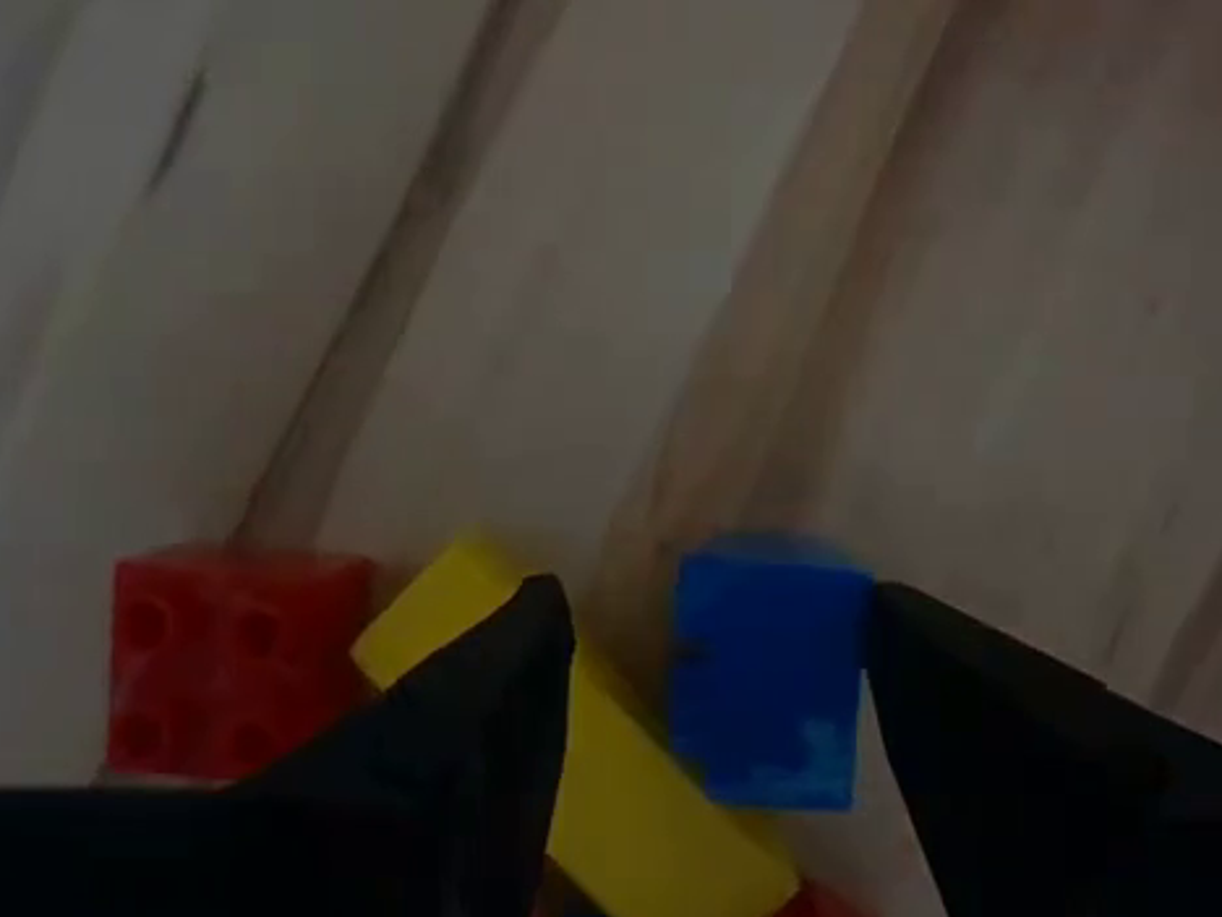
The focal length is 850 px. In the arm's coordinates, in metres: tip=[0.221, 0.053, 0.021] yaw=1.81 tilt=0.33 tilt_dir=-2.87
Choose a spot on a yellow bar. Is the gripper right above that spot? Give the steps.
Yellow bar: pixel (596, 782)
Spot straight below the gripper: (731, 625)
Error right in the image ≈ -0.018 m
Error up in the image ≈ -0.022 m
Image right, in the arm's axes = (cos(yaw), sin(yaw)) = (cos(1.81), sin(1.81)) = (-0.237, 0.972)
Image up, in the arm's axes = (-sin(yaw), cos(yaw)) = (-0.972, -0.237)
Move = error right × image right + error up × image up = -0.018 × (-0.237, 0.972) + (-0.022) × (-0.972, -0.237) = (0.026, -0.012) m
New position = tip + move = (0.221, 0.053) + (0.026, -0.012) = (0.247, 0.041) m
Length of the move = √(0.026² + (-0.012)²) = 0.029 m
Lined up (within 0.02 m)? 0.029 ≥ 0.02, so no
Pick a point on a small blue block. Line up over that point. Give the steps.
Small blue block: pixel (771, 685)
Spot straight below the gripper: (731, 625)
Error right in the image ≈ 0.005 m
Error up in the image ≈ -0.006 m
Image right, in the arm's axes = (cos(yaw), sin(yaw)) = (cos(1.81), sin(1.81)) = (-0.237, 0.972)
Image up, in the arm's axes = (-sin(yaw), cos(yaw)) = (-0.972, -0.237)
Move = error right × image right + error up × image up = 0.005 × (-0.237, 0.972) + (-0.006) × (-0.972, -0.237) = (0.005, 0.006) m
New position = tip + move = (0.221, 0.053) + (0.005, 0.006) = (0.226, 0.059) m
Length of the move = √(0.005² + 0.006²) = 0.008 m
Already lined up (within 0.02 m)? 0.008 < 0.02, so yes
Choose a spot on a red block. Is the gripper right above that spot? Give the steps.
Red block: pixel (231, 659)
Spot straight below the gripper: (731, 625)
Error right in the image ≈ -0.072 m
Error up in the image ≈ -0.007 m
Image right, in the arm's axes = (cos(yaw), sin(yaw)) = (cos(1.81), sin(1.81)) = (-0.237, 0.972)
Image up, in the arm's axes = (-sin(yaw), cos(yaw)) = (-0.972, -0.237)
Move = error right × image right + error up × image up = -0.072 × (-0.237, 0.972) + (-0.007) × (-0.972, -0.237) = (0.024, -0.068) m
New position = tip + move = (0.221, 0.053) + (0.024, -0.068) = (0.245, -0.015) m
Length of the move = √(0.024² + (-0.068)²) = 0.072 m
Lined up (within 0.02 m)? 0.072 ≥ 0.02, so no
